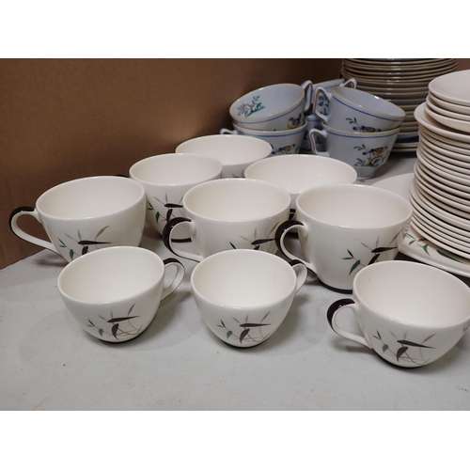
Question: For this photo, is the white ceramic cup at pixel <346, 229> or the ceramic teacup interior at pixel <353, 206> closer to the camera?
Answer: the white ceramic cup

Question: Let's figure out how wide the teacup handle at pixel <283, 234> is.
Answer: 2.6 cm

Question: How long is the ceramic teacup interior at pixel <353, 206>, measured along its longest visible side?
Answer: 10.0 cm

Question: Does the white ceramic cup at pixel <346, 229> measure wider than 7 cm across? Return a boolean.
Answer: true

Question: What is the real-world size of the teacup rim at pixel <108, 253> at its longest?
Answer: 8.4 cm

Question: How long would a straight line from the white ceramic cup at pixel <346, 229> to the teacup rim at pixel <108, 253> be?
Answer: 18.8 cm

Question: Could you tell me how long the teacup handle at pixel <283, 234> is in the real world?
Answer: 4.7 cm

Question: What's the length of the vector from the ceramic teacup interior at pixel <353, 206> to the teacup handle at pixel <283, 234>?
Answer: 9.8 cm

